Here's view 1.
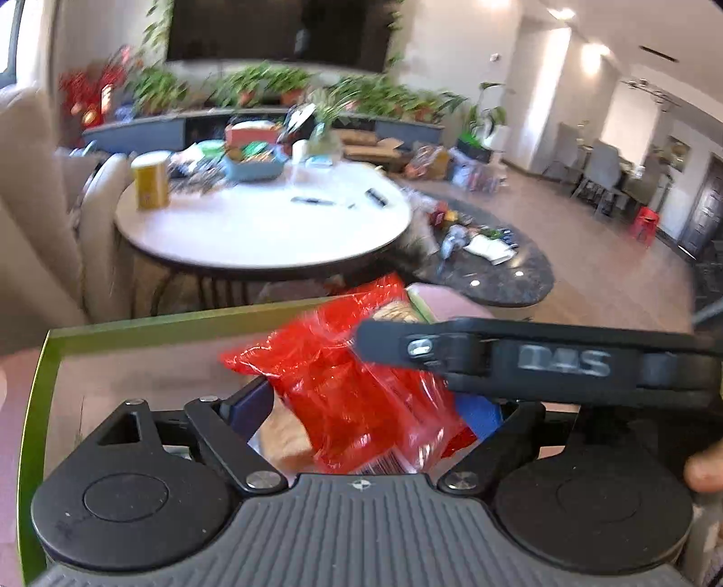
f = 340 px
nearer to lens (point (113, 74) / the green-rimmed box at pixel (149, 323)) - The green-rimmed box at pixel (149, 323)
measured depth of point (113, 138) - 138.9 centimeters
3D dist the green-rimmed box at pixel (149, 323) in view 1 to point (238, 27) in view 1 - 227.8 centimeters
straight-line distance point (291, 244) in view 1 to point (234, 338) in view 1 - 41.0 centimeters
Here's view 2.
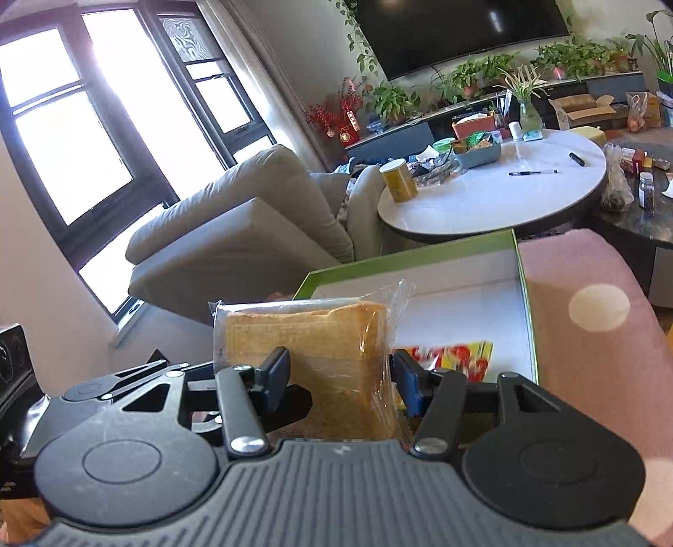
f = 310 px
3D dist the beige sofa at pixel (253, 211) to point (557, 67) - 241.7 centimeters
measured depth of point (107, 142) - 106.5 centimeters
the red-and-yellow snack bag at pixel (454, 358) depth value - 24.6 centimeters
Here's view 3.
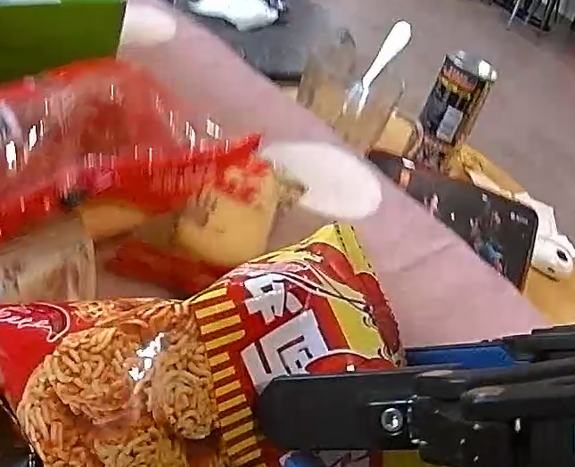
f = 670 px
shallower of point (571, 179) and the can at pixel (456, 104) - The can at pixel (456, 104)
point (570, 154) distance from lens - 265.1 centimeters
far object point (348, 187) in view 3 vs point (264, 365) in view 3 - Point (348, 187) in view 3
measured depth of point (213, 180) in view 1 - 76.1 centimeters
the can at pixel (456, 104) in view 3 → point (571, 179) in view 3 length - 206.1 centimeters
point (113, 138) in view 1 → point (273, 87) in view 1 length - 105.5 centimeters
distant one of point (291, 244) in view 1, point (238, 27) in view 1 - Point (238, 27) in view 1
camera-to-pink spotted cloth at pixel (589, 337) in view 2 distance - 21.8 centimeters
